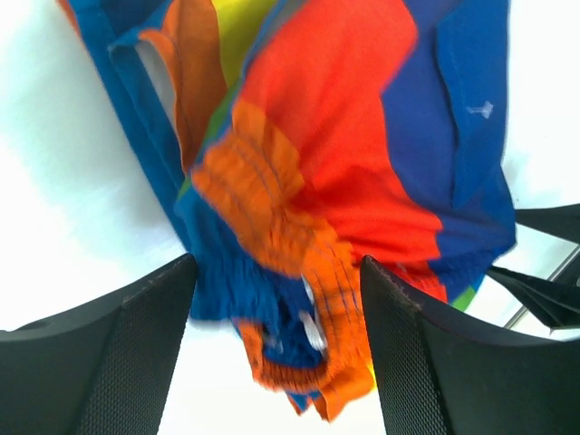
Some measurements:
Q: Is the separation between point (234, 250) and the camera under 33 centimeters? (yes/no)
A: yes
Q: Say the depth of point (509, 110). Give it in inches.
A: 12.6 inches from the camera.
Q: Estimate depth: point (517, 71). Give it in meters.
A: 0.307 meters from the camera.
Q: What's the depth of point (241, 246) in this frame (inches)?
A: Roughly 6.0 inches.
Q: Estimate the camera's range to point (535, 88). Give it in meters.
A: Approximately 0.329 meters.
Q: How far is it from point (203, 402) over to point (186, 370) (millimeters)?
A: It's about 36 millimeters.
